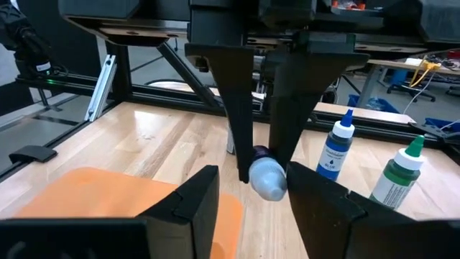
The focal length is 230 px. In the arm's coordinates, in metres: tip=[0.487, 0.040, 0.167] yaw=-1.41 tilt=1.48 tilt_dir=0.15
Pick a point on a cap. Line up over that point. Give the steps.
Cap: at (267, 179)
Going straight down, the gripper lands at: (252, 183)
Offset right in the image ~ 0.006 m
Offset up in the image ~ -0.004 m
Image right, in the arm's axes = (cos(yaw), sin(yaw)) = (cos(-1.41), sin(-1.41)) = (0.160, -0.987)
Image up, in the arm's axes = (-sin(yaw), cos(yaw)) = (0.987, 0.160)
Move = offset right * image right + offset up * image up = 0.006 * (0.160, -0.987) + (-0.004) * (0.987, 0.160) = (-0.003, -0.007) m
New position = tip + move = (0.487, 0.040) + (-0.003, -0.007) = (0.484, 0.033) m
Length of the move = sqrt((-0.003)**2 + (-0.007)**2) = 0.008 m
Lined up already (within 0.02 m)? 0.008 < 0.02, so yes
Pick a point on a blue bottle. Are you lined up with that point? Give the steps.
Blue bottle: at (336, 150)
Going straight down, the gripper lands at: (252, 183)
Offset right in the image ~ 0.150 m
Offset up in the image ~ 0.198 m
Image right, in the arm's axes = (cos(yaw), sin(yaw)) = (cos(-1.41), sin(-1.41)) = (0.160, -0.987)
Image up, in the arm's axes = (-sin(yaw), cos(yaw)) = (0.987, 0.160)
Move = offset right * image right + offset up * image up = 0.150 * (0.160, -0.987) + 0.198 * (0.987, 0.160) = (0.219, -0.116) m
New position = tip + move = (0.487, 0.040) + (0.219, -0.116) = (0.706, -0.076) m
Length of the move = sqrt(0.219**2 + (-0.116)**2) = 0.248 m
Lined up (within 0.02 m)? 0.248 >= 0.02, so no
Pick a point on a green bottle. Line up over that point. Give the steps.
Green bottle: at (400, 179)
Going straight down, the gripper lands at: (252, 183)
Offset right in the image ~ 0.202 m
Offset up in the image ~ 0.133 m
Image right, in the arm's axes = (cos(yaw), sin(yaw)) = (cos(-1.41), sin(-1.41)) = (0.160, -0.987)
Image up, in the arm's axes = (-sin(yaw), cos(yaw)) = (0.987, 0.160)
Move = offset right * image right + offset up * image up = 0.202 * (0.160, -0.987) + 0.133 * (0.987, 0.160) = (0.164, -0.178) m
New position = tip + move = (0.487, 0.040) + (0.164, -0.178) = (0.651, -0.138) m
Length of the move = sqrt(0.164**2 + (-0.178)**2) = 0.242 m
Lined up already (within 0.02 m)? 0.242 >= 0.02, so no
